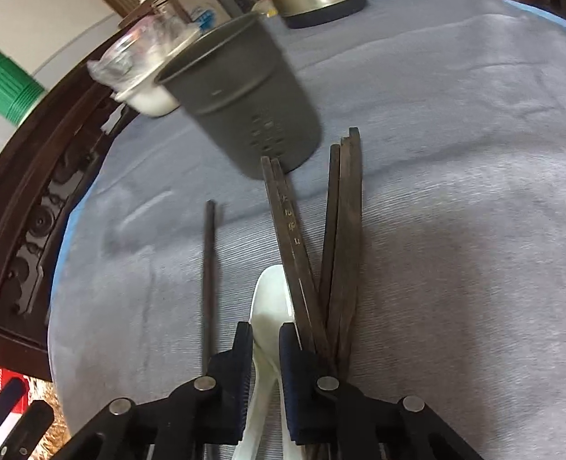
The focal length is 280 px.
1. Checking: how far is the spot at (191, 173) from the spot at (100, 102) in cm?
46.8
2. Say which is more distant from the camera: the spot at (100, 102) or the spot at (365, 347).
spot at (100, 102)
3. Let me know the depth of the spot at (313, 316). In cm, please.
12.4
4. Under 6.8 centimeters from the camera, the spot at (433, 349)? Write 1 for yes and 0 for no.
0
